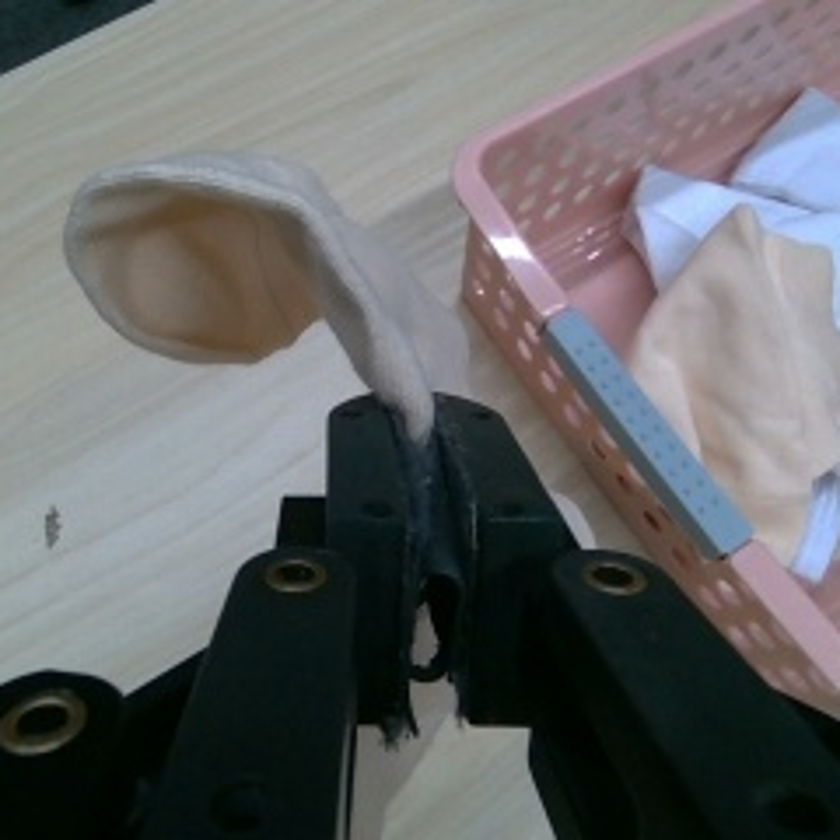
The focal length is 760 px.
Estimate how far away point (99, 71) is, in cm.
36.8
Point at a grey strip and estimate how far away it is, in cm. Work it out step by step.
Position in the image: (645, 435)
Endpoints: (551, 316), (735, 550)
Size in the image = √((735 - 551)² + (550 - 316)²) = 298 px
Actual size ≈ 7.9 cm
Depth = focal length × actual size / size in the image = 760 × 7.9 / 298 = 20.1 cm
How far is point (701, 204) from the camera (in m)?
0.301
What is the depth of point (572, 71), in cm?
35.7
